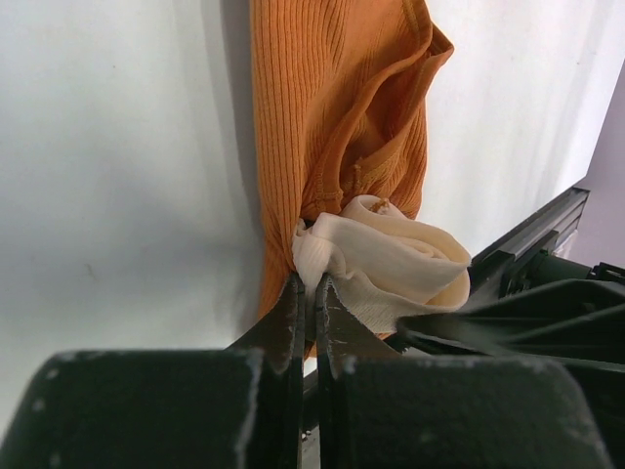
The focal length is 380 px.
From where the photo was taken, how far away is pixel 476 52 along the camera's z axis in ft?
0.719

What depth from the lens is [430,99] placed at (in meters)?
0.198

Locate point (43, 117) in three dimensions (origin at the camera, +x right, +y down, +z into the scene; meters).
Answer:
(-0.058, -0.025, 0.081)

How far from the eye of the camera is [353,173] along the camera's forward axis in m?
0.155

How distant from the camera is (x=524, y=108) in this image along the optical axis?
0.314 meters

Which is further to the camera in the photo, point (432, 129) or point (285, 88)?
point (432, 129)

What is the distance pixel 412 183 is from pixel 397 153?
0.023m

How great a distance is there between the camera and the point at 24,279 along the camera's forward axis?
0.289 ft

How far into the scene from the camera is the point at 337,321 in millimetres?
94

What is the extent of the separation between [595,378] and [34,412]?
5.05 inches

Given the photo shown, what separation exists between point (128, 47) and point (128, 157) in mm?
26

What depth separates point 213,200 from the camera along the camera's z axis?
120 millimetres

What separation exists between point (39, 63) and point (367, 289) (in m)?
0.113

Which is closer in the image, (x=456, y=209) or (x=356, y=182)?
(x=356, y=182)

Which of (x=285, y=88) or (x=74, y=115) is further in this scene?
(x=285, y=88)

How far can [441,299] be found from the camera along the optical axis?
5.85 inches

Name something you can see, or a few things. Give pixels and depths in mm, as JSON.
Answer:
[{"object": "rust-orange ribbed garment", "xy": [337, 117], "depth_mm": 146}]

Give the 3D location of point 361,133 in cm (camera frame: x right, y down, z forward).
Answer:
(2.0, -4.2, 15.4)
